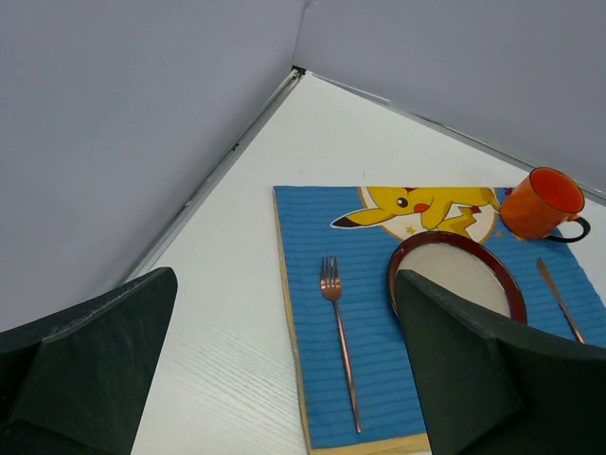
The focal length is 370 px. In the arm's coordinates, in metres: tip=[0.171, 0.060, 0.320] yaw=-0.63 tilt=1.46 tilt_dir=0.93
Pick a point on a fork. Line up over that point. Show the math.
Fork: pixel (329, 277)
Spot straight below the gripper: (248, 401)
Offset right in the picture ≈ 0.094 m
Offset up in the picture ≈ 0.156 m
Picture right, in the arm's axes = (cos(yaw), sin(yaw)) = (cos(-0.63), sin(-0.63)) = (0.808, -0.589)
Picture up, in the arm's axes = (-sin(yaw), cos(yaw)) = (0.589, 0.808)
Move = offset right × picture right + offset up × picture up = 0.094 × (0.808, -0.589) + 0.156 × (0.589, 0.808) = (0.168, 0.071) m
Goal = tip + move = (0.171, 0.060) + (0.168, 0.071) = (0.339, 0.131) m
Length of the move = √(0.168² + 0.071²) = 0.182 m
Lined up already (within 0.02 m)? 0.182 ≥ 0.02, so no
